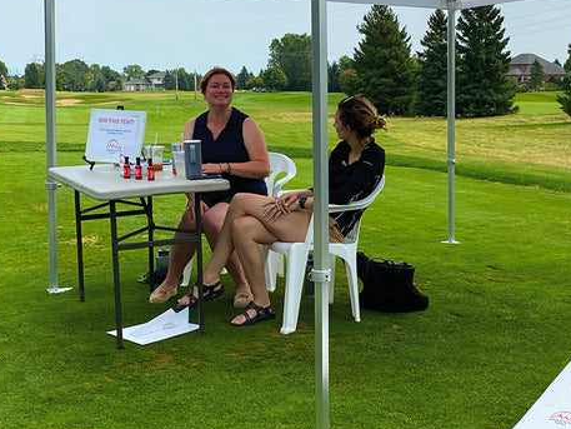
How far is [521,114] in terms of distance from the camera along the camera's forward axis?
43.2 metres

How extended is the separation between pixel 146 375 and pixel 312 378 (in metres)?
0.75

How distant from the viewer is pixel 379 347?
4.08 meters

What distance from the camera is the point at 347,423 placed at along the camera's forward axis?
3168 millimetres

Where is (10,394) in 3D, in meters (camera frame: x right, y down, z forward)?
(-1.14, 0.74, 3.60)

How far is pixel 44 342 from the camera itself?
431 cm

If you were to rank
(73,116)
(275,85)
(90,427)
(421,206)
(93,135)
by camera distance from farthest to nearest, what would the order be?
(275,85), (73,116), (421,206), (93,135), (90,427)

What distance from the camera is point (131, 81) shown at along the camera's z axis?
4862cm

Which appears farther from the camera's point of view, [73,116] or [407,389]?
[73,116]

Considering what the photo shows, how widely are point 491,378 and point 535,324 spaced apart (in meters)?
0.90

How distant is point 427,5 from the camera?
20.9 ft

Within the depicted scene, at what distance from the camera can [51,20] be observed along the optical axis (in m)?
4.85

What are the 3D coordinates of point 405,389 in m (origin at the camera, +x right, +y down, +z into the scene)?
(0.51, 0.73, 3.49)

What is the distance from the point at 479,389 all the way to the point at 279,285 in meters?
2.19

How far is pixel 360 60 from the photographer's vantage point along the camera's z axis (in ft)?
145

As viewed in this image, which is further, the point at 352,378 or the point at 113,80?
the point at 113,80

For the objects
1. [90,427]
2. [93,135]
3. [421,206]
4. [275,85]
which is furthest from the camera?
[275,85]

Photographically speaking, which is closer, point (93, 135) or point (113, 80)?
point (93, 135)

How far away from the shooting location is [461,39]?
3957cm

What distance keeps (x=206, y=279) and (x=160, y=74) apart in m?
48.4

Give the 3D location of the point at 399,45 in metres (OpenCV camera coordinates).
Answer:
(6.17, -9.14, 43.06)

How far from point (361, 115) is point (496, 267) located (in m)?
1.95

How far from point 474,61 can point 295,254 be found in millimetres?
37774
